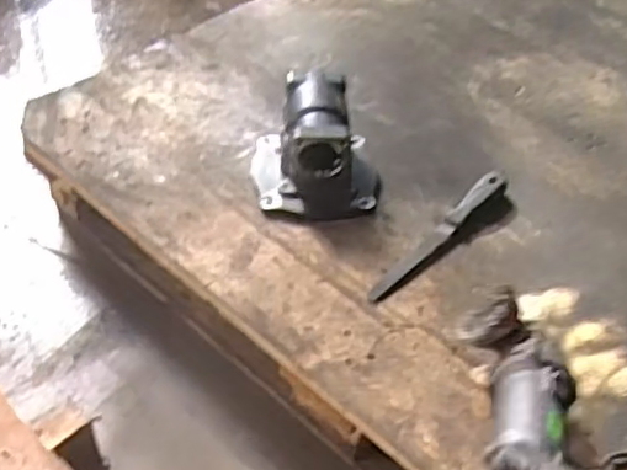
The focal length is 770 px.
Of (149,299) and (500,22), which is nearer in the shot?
(149,299)

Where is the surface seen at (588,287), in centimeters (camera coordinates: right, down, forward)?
(31.1, 5.9, 88.2)

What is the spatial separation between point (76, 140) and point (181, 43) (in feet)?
0.843

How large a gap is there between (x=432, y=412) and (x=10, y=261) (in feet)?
1.949

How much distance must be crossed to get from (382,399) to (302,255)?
199 mm

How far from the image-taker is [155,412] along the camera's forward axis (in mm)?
862

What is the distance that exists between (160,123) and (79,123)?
0.341 feet

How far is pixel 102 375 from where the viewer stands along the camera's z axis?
0.908m

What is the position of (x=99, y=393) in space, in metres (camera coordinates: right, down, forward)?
(-0.248, 0.183, 0.892)

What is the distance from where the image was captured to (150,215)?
89.9cm

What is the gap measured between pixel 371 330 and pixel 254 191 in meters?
0.238

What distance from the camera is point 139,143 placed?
987 millimetres

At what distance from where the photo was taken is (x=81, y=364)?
91.9cm

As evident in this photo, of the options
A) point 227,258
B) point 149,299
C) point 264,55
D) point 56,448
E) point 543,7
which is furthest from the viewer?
point 543,7

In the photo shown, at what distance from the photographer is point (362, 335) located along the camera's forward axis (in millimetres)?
804

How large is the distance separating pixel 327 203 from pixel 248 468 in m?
0.309

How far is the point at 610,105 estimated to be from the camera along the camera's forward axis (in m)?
1.099

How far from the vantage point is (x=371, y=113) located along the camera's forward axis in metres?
1.052

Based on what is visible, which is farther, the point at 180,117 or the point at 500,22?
the point at 500,22

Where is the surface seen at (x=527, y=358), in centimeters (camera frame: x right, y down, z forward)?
(18.8, 10.9, 68.3)

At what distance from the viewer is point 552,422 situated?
62.1 centimetres

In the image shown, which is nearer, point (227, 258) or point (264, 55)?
point (227, 258)

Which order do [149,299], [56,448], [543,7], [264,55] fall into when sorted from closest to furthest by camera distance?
[56,448], [149,299], [264,55], [543,7]
